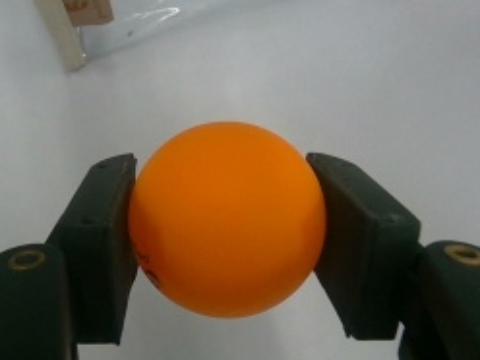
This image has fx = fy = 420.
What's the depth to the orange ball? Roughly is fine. Somewhere near 84 mm.
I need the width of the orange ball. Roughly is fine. My estimate is 41 mm.
